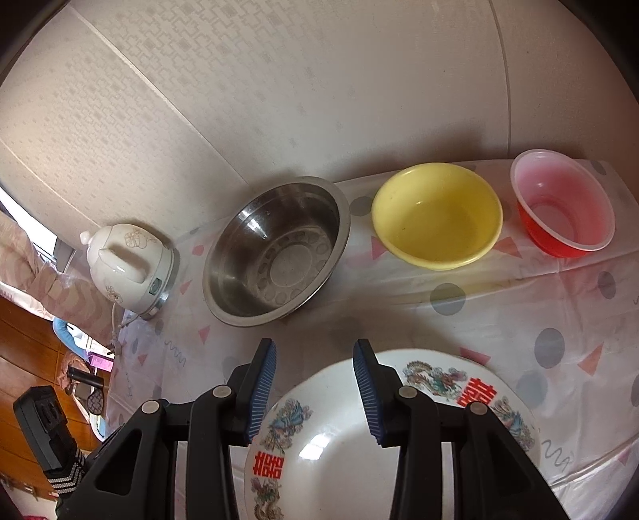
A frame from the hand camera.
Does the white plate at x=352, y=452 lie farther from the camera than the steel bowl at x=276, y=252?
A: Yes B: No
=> B
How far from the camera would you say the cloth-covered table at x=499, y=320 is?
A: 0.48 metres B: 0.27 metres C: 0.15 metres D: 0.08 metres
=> C
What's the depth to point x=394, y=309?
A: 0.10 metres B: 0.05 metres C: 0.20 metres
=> C
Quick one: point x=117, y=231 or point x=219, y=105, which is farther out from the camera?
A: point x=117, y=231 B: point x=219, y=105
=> A
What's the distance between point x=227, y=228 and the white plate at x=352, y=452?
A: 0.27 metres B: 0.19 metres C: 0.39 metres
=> A
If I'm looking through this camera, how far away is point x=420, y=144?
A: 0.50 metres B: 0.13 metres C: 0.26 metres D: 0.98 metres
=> C
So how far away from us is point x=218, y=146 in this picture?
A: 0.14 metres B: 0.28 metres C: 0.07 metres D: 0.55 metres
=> B
